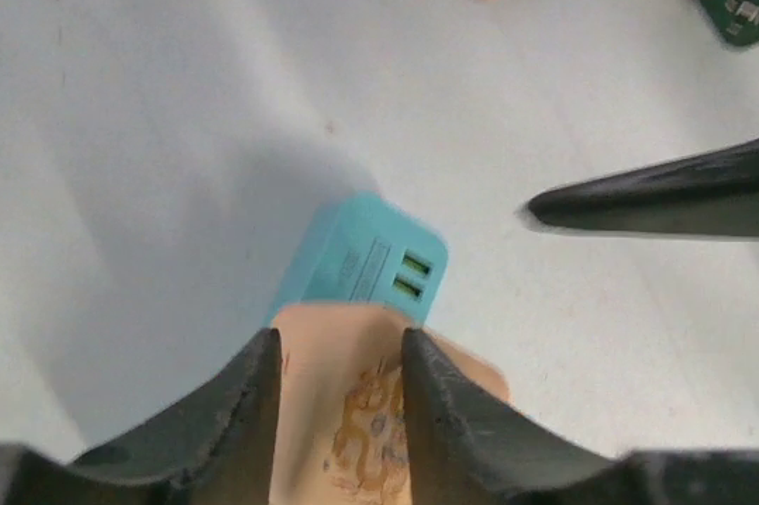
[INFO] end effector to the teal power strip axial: 2.4 inches
